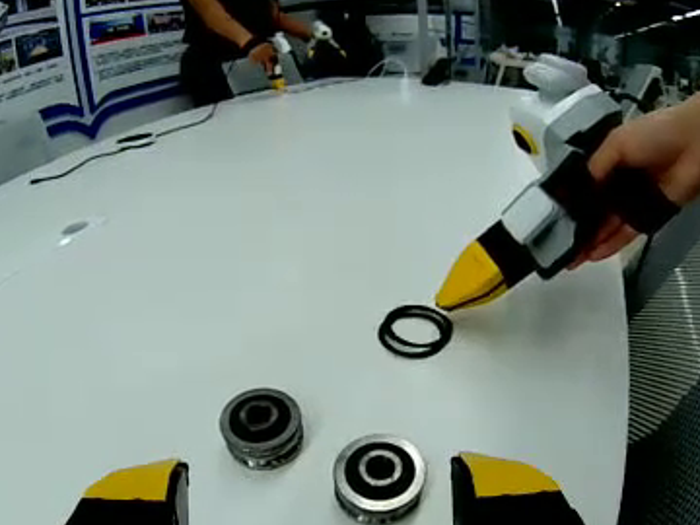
Comparing the surface at (413,452) with the surface at (426,82), the object at greater depth is the surface at (426,82).
Of the surface at (109,49) and the surface at (263,426), the more distant from the viewpoint is the surface at (109,49).
In camera coordinates, the surface at (35,349) has a depth of 25.7cm.
The surface at (282,214) has a depth from the camera of 44.7cm.
